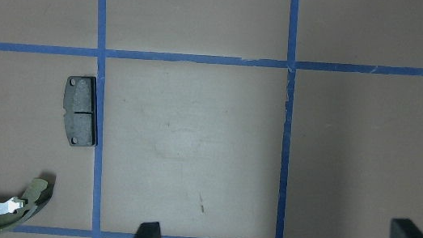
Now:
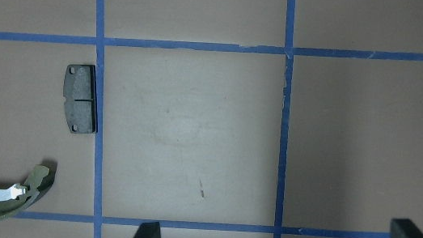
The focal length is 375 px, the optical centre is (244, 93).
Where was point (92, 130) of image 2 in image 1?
[92, 143]
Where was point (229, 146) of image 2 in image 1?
[230, 161]
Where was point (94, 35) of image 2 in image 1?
[95, 46]
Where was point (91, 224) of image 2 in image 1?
out of view
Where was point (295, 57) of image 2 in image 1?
[297, 70]
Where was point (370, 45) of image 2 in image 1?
[372, 60]
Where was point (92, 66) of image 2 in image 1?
[93, 78]
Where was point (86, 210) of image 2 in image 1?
[84, 224]
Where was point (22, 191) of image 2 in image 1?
[19, 205]
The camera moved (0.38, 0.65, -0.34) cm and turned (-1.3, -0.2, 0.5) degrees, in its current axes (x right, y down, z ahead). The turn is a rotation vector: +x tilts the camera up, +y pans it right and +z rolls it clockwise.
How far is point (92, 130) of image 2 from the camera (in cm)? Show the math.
Match in image 1: (92, 143)
Lens distortion: small
Without the rotation = (92, 143) rotated by (1.3, 0.2, -0.5) degrees = (94, 136)
Disparity in y = 136 - 130 = 6 px, too small to triangulate
Depth by eye ≈ 47.8 cm
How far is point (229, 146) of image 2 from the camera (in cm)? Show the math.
Match in image 1: (230, 161)
Lens distortion: small
Without the rotation = (230, 161) rotated by (1.3, 0.2, -0.5) degrees = (232, 152)
Disparity in y = 152 - 146 = 6 px, too small to triangulate
Depth by eye ≈ 48.8 cm
